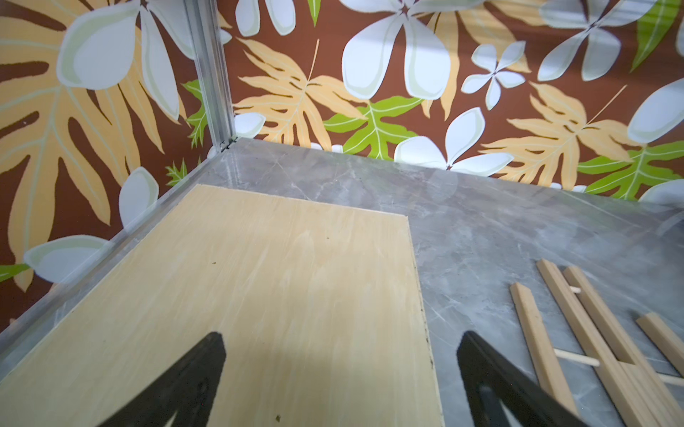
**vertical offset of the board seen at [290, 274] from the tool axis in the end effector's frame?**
7.9 cm down

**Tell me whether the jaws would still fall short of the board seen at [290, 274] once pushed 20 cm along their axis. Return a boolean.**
False

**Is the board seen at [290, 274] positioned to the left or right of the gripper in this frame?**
left

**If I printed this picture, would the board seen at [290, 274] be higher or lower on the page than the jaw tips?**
Higher

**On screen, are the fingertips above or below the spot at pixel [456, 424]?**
Above

